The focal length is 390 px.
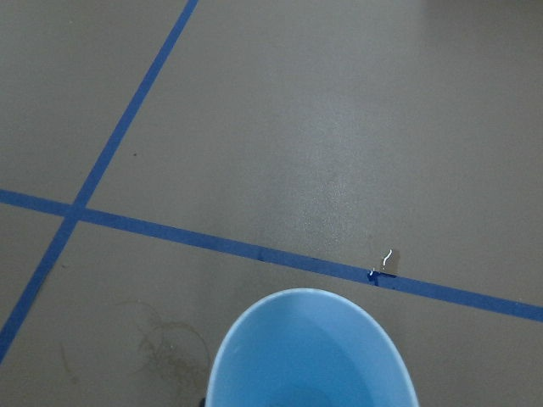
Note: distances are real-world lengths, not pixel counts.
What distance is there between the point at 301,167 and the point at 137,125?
13.5 centimetres

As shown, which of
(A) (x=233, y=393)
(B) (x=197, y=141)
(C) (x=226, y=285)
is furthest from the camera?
(B) (x=197, y=141)

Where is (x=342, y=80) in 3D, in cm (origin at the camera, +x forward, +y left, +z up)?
(34.6, -6.2, 10.7)

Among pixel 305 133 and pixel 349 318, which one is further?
pixel 305 133

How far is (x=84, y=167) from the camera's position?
29.2 centimetres

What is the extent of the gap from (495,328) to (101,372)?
23.9cm

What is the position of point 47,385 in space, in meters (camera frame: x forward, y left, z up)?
(0.219, 0.127, -0.103)

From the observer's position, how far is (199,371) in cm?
22.6

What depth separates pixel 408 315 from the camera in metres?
0.246

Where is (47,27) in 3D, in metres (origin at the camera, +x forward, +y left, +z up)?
(0.367, 0.212, 0.165)

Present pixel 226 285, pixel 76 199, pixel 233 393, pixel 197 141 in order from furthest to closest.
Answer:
pixel 197 141, pixel 76 199, pixel 226 285, pixel 233 393

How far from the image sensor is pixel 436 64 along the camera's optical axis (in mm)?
361

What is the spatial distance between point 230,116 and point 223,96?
23 millimetres

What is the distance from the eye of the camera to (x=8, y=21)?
37.0 centimetres

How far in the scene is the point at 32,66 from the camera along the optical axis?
1.120 ft

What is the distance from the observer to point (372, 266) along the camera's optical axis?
262 mm

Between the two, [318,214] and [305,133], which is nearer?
[318,214]

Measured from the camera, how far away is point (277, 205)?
0.924ft

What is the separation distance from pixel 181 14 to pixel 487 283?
35.3 centimetres

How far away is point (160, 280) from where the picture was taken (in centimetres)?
25.2

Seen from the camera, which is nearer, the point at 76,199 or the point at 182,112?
the point at 76,199

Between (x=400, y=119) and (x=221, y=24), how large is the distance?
195 millimetres

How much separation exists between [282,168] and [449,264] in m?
0.135
